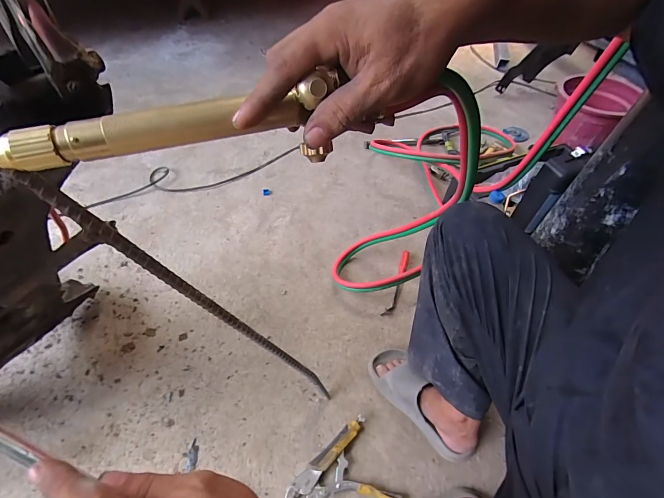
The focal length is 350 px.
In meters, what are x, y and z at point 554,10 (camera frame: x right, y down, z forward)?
(0.170, -0.182, 0.267)

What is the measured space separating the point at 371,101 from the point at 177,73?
5.385 feet

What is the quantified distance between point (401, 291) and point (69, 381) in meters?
0.82

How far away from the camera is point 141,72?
5.014 feet

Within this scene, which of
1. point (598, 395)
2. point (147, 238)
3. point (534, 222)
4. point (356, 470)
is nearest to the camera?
point (598, 395)

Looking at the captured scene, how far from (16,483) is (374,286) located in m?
0.83

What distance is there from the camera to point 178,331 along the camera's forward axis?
33.58 inches

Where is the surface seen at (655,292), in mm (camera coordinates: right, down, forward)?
(226, 30, 240)

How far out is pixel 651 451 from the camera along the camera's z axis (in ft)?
0.70

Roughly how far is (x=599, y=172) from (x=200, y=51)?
5.712ft

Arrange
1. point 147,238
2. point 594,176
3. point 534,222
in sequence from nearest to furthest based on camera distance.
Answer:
point 594,176, point 534,222, point 147,238

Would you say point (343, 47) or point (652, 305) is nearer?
point (343, 47)

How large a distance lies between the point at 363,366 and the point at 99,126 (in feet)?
2.40

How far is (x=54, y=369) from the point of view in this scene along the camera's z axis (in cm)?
78.8

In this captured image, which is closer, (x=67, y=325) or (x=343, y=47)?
(x=343, y=47)

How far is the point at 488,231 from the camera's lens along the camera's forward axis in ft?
1.78

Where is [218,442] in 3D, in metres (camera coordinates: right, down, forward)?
(-0.236, 0.404, 0.716)

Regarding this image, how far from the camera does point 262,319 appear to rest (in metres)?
0.89

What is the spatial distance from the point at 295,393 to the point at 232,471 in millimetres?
191

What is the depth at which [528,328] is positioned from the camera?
1.717 ft

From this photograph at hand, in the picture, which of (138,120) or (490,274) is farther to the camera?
(490,274)

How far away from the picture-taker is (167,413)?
742mm

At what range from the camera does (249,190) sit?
45.08 inches
